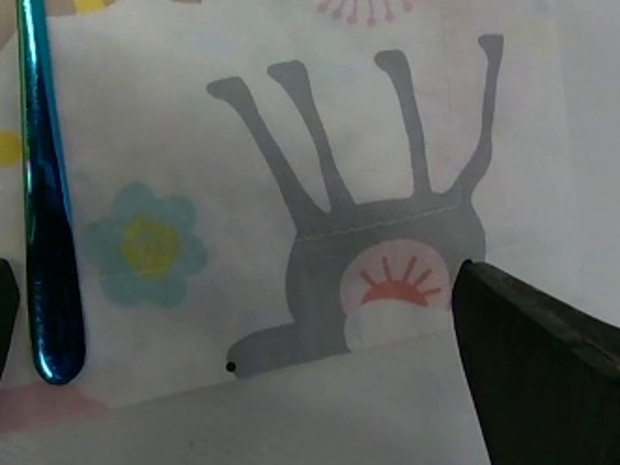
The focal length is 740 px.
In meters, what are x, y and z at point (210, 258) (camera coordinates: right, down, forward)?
(-0.022, 0.006, 0.161)

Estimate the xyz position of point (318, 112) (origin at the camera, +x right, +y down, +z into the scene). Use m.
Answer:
(0.002, -0.027, 0.165)

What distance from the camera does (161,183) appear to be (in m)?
0.155

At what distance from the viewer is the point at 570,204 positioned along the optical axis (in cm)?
19.1

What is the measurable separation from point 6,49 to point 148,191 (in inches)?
1.61

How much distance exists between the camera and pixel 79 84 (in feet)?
0.478

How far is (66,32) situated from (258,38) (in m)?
0.041

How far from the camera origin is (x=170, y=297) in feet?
0.521

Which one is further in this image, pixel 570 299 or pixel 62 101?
pixel 570 299

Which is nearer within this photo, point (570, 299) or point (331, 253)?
point (331, 253)

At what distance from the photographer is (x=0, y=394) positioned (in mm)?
150

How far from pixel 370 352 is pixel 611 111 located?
0.086 meters

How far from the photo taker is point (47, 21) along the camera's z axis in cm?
14.2

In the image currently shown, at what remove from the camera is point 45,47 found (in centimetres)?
14.2

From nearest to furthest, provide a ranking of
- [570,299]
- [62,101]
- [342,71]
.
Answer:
[62,101], [342,71], [570,299]

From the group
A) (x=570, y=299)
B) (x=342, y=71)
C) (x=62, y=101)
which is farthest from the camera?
(x=570, y=299)

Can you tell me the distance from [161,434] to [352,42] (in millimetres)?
97

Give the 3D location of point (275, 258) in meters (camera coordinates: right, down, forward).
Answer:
(-0.008, 0.006, 0.166)

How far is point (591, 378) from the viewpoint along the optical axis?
0.314 feet

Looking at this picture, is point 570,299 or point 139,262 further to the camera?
point 570,299

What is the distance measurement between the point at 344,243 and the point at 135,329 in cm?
5.1

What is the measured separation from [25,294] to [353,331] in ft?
0.244

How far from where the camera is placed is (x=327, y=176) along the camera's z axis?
0.168 m
